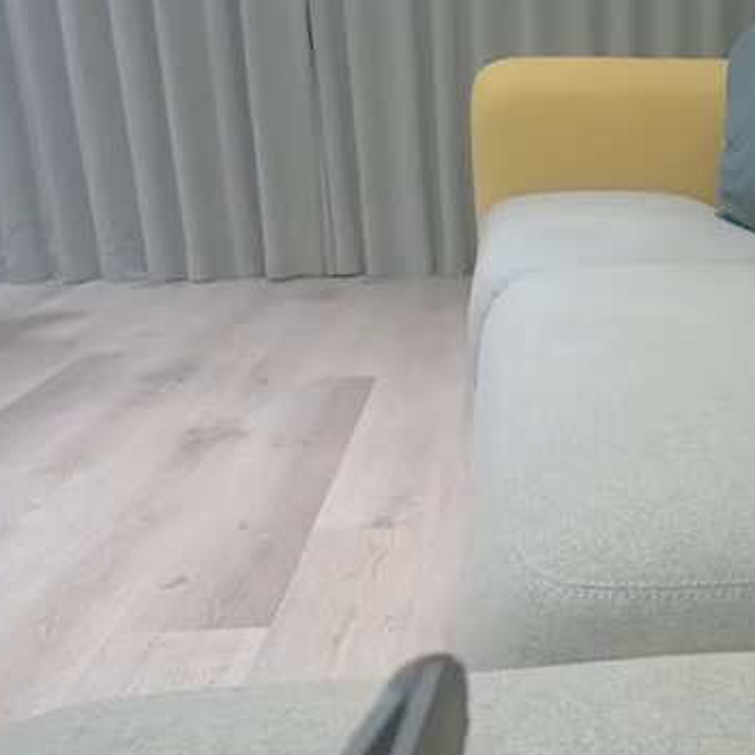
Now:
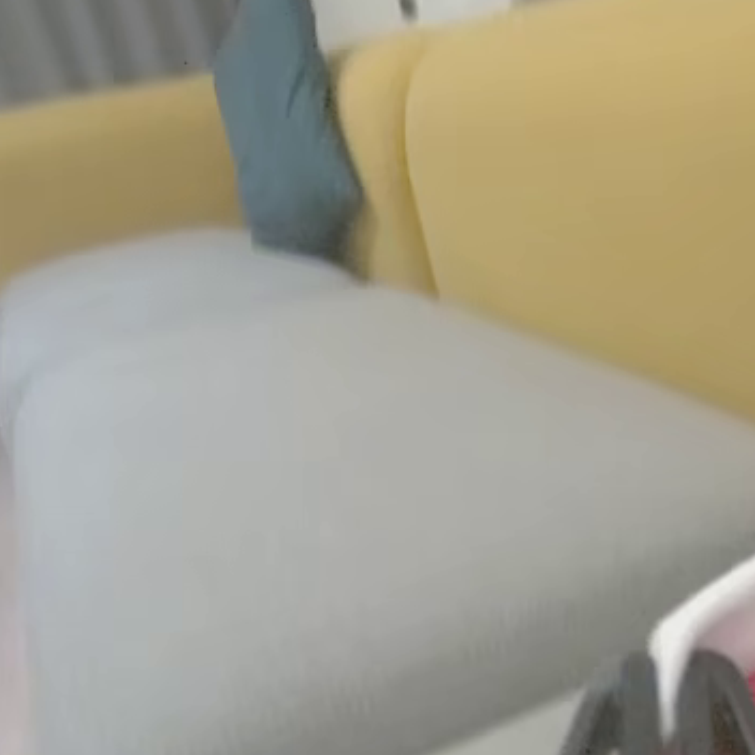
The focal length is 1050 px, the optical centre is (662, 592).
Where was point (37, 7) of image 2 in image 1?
out of view
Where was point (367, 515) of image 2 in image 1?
out of view
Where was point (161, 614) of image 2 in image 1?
[611, 473]
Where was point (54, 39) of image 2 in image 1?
[593, 6]
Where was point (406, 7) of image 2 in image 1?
out of view
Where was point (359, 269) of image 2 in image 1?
out of view
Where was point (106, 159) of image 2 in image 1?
[609, 116]
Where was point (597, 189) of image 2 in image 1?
out of view
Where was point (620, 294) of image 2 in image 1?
out of view
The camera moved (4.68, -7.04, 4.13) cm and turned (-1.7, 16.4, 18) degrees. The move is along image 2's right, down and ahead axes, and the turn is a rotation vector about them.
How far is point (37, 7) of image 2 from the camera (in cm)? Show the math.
Match in image 1: out of view, so can't triangulate
Estimated depth ≈ 295.2 cm
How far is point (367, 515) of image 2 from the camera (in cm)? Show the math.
Match in image 1: out of view, so can't triangulate
Estimated depth ≈ 71.3 cm
